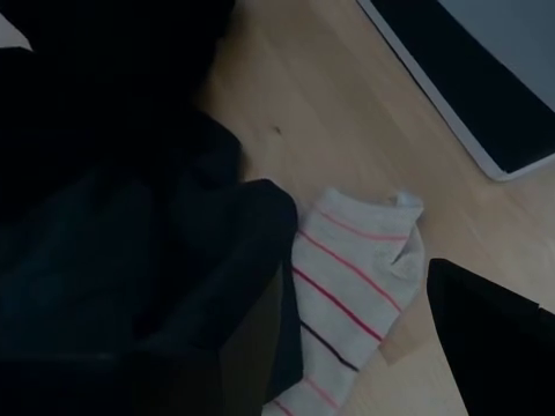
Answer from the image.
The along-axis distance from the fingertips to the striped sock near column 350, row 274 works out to 9.3cm.
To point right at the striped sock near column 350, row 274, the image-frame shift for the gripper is down.
